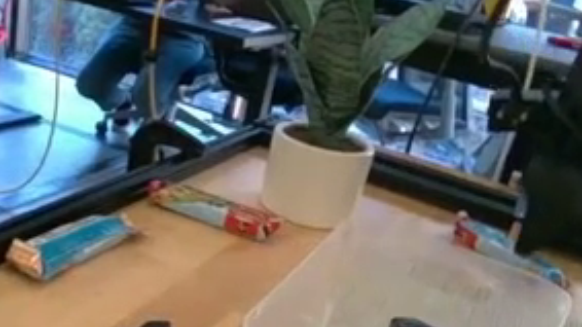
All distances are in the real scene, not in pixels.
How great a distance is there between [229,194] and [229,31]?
4.806 ft

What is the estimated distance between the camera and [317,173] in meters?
0.612

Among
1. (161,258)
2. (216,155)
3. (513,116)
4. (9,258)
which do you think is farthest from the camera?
(216,155)

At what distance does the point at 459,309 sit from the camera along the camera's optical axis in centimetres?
44.1

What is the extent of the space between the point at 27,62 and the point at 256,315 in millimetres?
3828

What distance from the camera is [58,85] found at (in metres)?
3.667

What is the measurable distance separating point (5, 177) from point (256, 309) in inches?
103.66

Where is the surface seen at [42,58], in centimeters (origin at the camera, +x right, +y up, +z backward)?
(-142.3, 60.3, -372.3)

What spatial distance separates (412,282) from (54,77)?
3660 mm

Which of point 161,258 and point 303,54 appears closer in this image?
point 161,258

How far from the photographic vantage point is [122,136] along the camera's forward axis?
10.692 ft

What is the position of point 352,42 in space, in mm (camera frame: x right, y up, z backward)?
(51, 105, -611)

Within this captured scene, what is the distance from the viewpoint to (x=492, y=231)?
0.727 metres

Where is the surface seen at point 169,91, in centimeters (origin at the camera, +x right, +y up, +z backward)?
(-49.1, 28.7, -267.2)

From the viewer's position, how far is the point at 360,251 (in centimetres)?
46.0

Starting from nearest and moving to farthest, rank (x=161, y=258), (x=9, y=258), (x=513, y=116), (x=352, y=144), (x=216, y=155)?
(x=9, y=258)
(x=161, y=258)
(x=513, y=116)
(x=352, y=144)
(x=216, y=155)

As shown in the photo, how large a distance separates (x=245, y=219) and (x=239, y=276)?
7.9 centimetres

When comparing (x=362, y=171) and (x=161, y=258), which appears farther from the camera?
(x=362, y=171)

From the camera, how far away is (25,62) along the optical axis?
3.766 meters

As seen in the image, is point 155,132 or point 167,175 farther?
point 155,132

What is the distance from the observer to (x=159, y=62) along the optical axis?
250.7cm

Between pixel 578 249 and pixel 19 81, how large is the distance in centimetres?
356.9

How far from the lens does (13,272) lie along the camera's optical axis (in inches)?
16.92
